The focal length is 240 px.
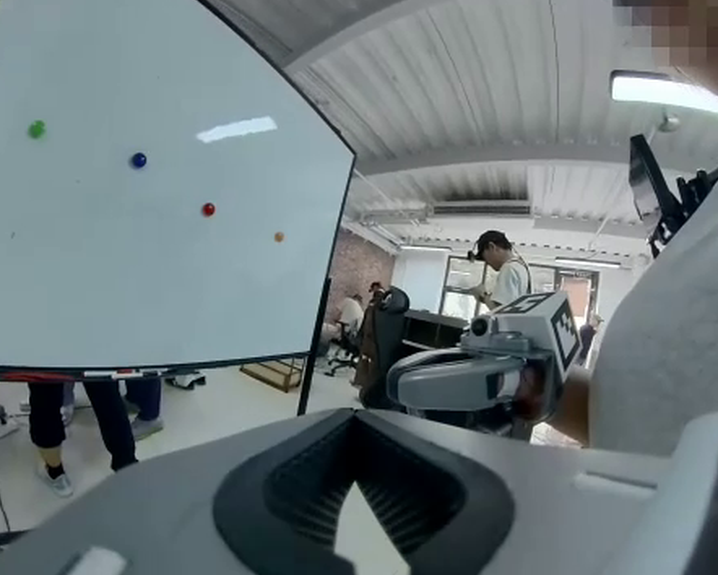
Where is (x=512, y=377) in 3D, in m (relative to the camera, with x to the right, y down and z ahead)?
(0.118, 0.069, 0.165)

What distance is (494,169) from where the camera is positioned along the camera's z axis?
2759mm

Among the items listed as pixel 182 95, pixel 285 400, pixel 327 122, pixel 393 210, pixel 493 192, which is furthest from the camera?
pixel 393 210

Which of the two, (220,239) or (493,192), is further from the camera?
(493,192)

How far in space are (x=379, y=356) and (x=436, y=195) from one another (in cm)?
324.2

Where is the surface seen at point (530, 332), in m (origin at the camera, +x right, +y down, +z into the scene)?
(0.143, 0.037, 0.181)

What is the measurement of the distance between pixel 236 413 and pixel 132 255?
1.612m

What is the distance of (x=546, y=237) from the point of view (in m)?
4.010

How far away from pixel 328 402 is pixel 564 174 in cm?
380.7

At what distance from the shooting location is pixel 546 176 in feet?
8.384

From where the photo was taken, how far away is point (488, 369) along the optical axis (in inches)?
6.22

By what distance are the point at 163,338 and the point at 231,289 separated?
0.219 metres

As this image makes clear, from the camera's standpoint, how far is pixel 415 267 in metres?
4.969

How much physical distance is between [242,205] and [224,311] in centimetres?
29.8

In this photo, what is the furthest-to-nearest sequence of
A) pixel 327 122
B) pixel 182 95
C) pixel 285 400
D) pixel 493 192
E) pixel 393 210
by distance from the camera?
pixel 393 210
pixel 493 192
pixel 285 400
pixel 327 122
pixel 182 95

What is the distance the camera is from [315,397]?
2278 mm

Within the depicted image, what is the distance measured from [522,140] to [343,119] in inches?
76.08

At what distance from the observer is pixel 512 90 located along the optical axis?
5.100ft

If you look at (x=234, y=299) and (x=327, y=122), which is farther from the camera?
(x=327, y=122)

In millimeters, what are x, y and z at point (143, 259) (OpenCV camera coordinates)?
(-453, -62, 413)

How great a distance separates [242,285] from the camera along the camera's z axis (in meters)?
0.659

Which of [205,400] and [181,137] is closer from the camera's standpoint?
[181,137]

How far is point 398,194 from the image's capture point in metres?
3.969
